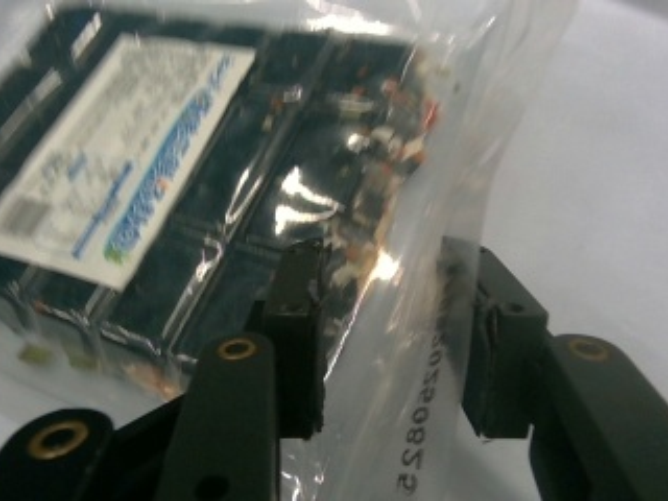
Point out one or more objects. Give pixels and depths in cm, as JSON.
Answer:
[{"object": "white label", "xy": [122, 147], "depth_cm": 15.2}]

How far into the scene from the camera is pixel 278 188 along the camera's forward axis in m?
0.135

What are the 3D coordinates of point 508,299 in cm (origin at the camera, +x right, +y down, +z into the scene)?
(3.0, 0.8, 7.7)

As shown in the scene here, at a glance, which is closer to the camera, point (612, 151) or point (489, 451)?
point (489, 451)

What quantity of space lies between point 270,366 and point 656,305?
0.112m

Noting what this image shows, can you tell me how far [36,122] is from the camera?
0.167 m

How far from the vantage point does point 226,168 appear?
0.142 meters

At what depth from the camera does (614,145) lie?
0.475ft

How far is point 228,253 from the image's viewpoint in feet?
0.419

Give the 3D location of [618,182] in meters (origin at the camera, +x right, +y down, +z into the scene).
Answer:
(0.089, -0.021, 0.139)

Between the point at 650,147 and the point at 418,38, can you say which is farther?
the point at 418,38

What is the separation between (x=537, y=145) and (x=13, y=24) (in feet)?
0.843

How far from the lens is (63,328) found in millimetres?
131

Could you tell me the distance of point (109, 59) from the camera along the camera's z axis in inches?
6.91

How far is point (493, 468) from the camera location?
111 millimetres

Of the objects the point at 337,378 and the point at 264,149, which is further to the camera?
the point at 264,149

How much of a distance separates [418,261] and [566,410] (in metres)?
0.071

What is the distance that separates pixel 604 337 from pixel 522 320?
0.065 metres
